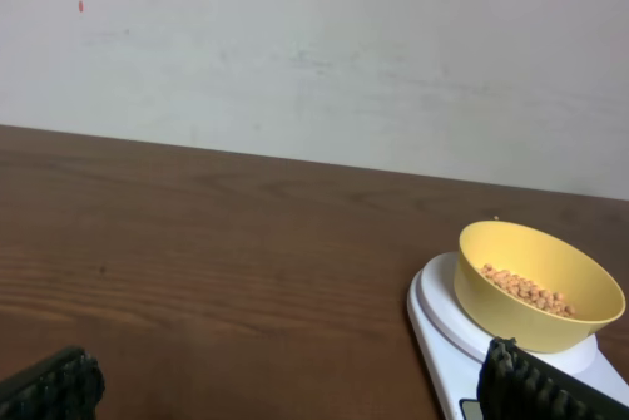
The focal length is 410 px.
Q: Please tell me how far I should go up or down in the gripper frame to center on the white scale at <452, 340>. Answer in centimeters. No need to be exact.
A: For the arm to point straight at the white scale at <452, 340>, its up/down shift in the gripper frame is 14 centimeters down.
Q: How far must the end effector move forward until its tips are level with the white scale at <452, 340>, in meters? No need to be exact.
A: It's 0.17 meters.
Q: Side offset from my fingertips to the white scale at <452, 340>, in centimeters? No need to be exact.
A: Roughly 12 centimeters right for the white scale at <452, 340>.
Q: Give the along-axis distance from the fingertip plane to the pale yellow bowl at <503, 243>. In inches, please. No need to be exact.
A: Roughly 10 inches ahead of the tips.
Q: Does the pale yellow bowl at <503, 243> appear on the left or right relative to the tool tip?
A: Right, I think.
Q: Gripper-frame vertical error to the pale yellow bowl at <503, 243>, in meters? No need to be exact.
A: The TCP, moving up or down in the gripper's own frame to center on the pale yellow bowl at <503, 243>, needs to go 0.10 meters down.
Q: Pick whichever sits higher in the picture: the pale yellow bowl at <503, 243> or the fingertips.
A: The pale yellow bowl at <503, 243> is higher in the picture.
